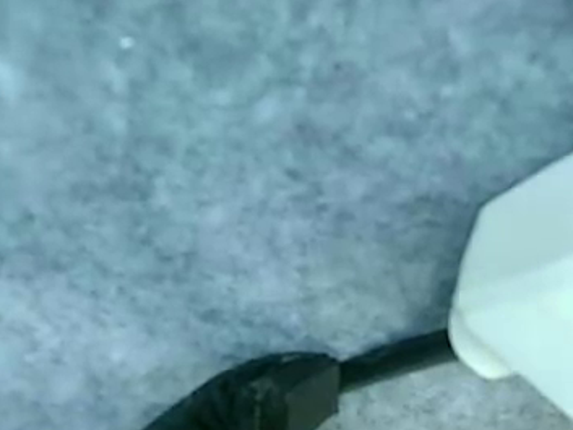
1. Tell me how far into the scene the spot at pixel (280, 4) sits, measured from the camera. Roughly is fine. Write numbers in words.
Seven centimetres.
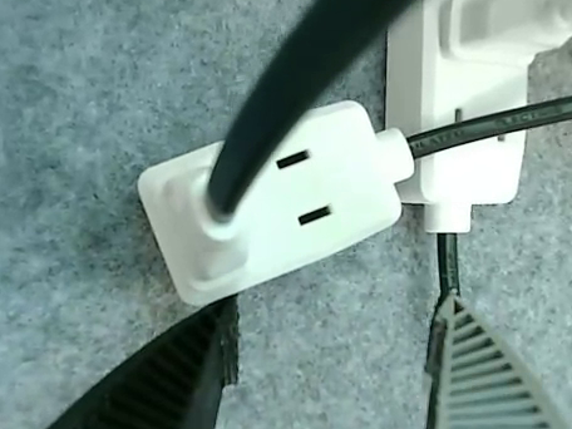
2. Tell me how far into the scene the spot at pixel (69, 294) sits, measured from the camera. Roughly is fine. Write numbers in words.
Twelve centimetres.
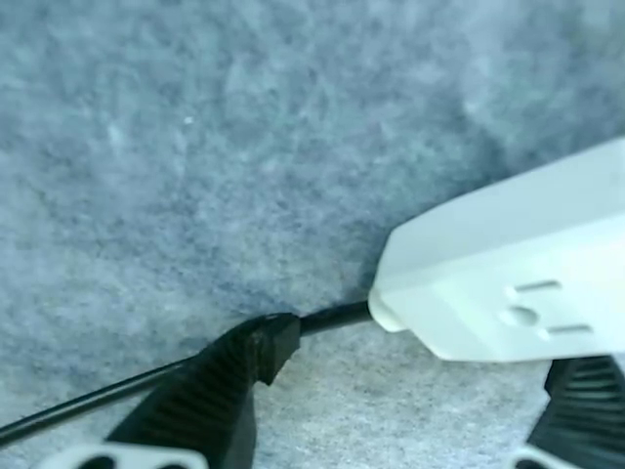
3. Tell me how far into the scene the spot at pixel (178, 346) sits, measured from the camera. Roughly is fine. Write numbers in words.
Twelve centimetres.
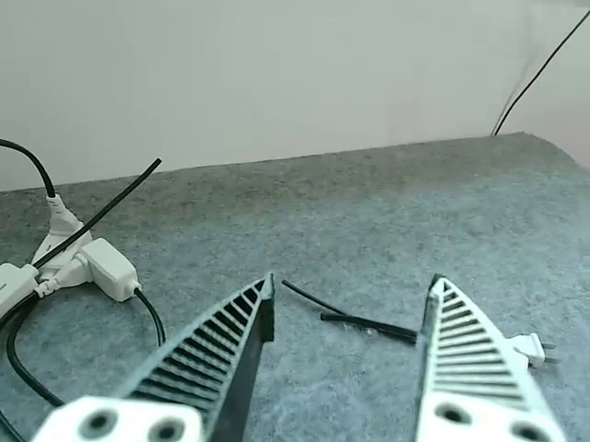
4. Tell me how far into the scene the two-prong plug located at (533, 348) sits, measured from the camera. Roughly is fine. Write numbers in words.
Thirty-one centimetres.
